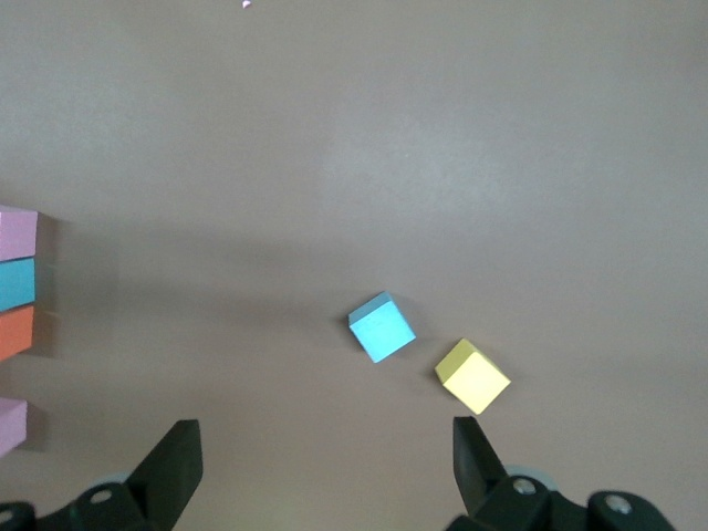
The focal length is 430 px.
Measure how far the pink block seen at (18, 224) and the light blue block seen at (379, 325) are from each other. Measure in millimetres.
468
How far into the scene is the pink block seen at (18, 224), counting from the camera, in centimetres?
52.8
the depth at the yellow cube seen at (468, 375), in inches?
21.4
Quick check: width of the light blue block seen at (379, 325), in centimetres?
6.2
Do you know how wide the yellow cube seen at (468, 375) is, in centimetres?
8.1
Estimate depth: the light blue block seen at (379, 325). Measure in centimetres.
53.4
